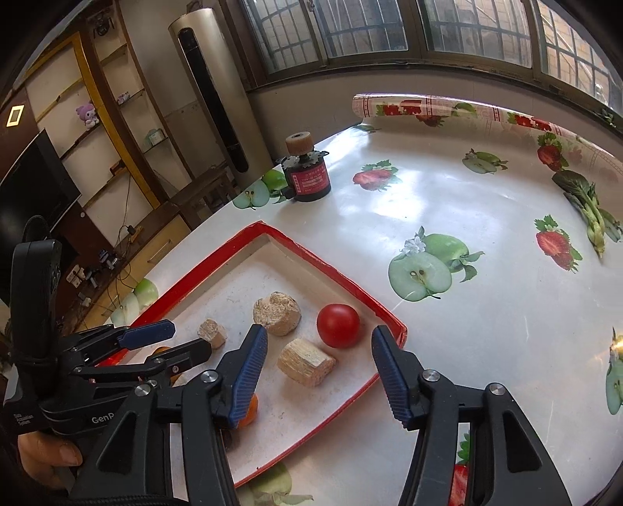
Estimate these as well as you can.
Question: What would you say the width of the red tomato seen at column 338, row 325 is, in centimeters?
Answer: Approximately 3.3 centimeters.

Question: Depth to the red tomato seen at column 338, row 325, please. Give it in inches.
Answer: Approximately 6.6 inches.

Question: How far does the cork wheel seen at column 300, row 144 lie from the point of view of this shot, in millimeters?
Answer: Approximately 264 millimeters.

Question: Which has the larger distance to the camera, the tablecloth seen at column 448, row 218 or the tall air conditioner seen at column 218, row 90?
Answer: The tall air conditioner.

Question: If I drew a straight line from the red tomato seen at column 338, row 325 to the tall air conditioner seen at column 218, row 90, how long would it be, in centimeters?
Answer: Approximately 184.4 centimeters.

